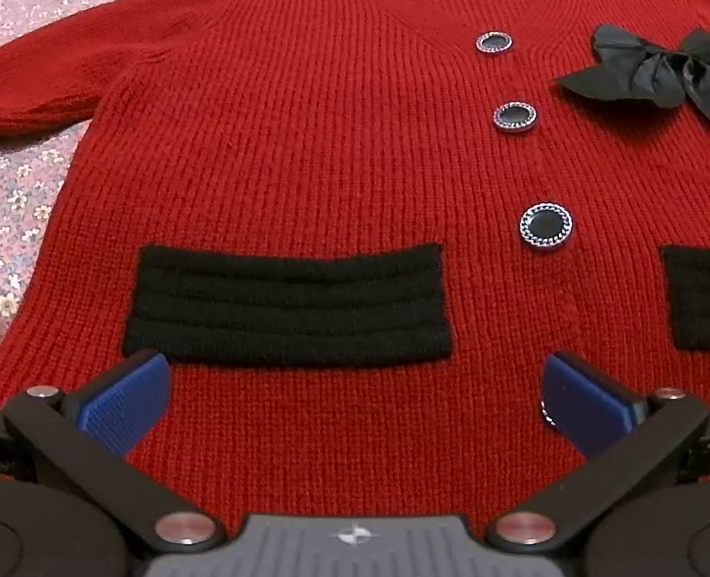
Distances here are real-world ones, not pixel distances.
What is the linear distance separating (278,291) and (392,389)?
0.179ft

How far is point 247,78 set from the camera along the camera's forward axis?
0.290 meters

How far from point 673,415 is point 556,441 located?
0.108 meters

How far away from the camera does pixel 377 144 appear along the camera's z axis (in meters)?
0.255

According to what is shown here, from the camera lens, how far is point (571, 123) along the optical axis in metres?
0.265

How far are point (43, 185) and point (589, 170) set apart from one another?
0.861 ft

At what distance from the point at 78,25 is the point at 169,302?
0.246 metres

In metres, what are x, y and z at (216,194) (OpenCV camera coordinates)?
(-0.059, -0.039, 0.238)

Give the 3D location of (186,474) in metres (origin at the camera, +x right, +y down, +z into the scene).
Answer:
(-0.056, 0.064, 0.182)

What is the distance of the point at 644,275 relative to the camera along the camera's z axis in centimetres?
21.2

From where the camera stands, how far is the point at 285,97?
0.277 m

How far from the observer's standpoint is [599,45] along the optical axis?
1.002 ft

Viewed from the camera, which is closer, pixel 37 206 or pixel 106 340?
pixel 106 340

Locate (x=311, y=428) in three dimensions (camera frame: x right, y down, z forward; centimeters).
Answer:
(-1.5, 4.8, 19.1)

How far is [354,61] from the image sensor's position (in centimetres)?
29.7

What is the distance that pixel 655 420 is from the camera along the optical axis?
85 millimetres

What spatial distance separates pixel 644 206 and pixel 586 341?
7.5 cm

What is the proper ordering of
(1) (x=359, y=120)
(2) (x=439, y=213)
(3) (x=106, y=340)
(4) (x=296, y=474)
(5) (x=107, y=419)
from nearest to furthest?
1. (5) (x=107, y=419)
2. (4) (x=296, y=474)
3. (3) (x=106, y=340)
4. (2) (x=439, y=213)
5. (1) (x=359, y=120)

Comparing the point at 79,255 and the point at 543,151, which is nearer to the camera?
the point at 79,255

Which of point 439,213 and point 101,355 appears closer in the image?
point 101,355

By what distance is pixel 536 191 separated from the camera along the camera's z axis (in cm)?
23.3

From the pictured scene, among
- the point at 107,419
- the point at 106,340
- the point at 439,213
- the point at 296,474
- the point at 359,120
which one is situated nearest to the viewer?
the point at 107,419

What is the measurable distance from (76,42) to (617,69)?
33.8cm
